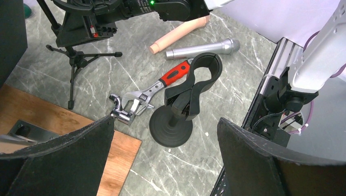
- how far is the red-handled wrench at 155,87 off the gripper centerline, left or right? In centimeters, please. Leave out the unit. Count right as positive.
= -4.3
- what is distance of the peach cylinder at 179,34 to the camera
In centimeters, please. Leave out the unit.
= 54.0
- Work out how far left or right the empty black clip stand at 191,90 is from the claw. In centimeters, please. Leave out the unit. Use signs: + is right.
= 3.1
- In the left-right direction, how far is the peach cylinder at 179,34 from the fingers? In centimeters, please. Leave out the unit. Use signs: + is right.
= 2.4
